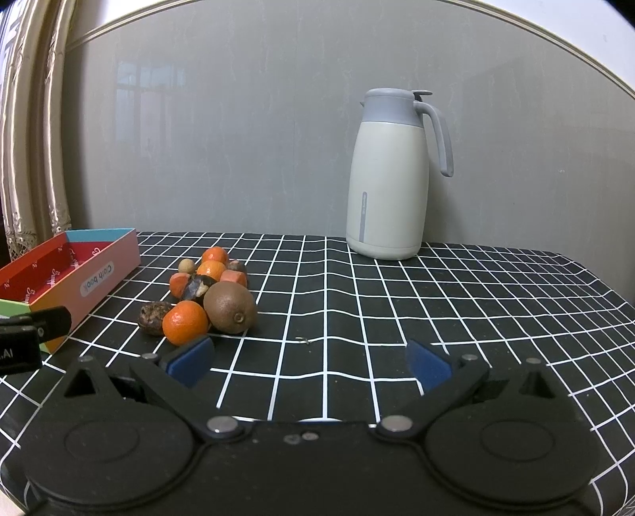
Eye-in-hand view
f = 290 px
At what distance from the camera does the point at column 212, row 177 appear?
53.6 cm

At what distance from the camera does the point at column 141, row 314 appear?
24.6 cm

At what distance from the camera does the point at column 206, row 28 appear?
40.6 cm

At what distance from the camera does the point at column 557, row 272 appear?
44.1 cm

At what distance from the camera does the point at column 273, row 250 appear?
46.6 cm

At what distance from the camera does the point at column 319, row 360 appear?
24.3 cm

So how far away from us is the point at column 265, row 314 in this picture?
30.5 cm

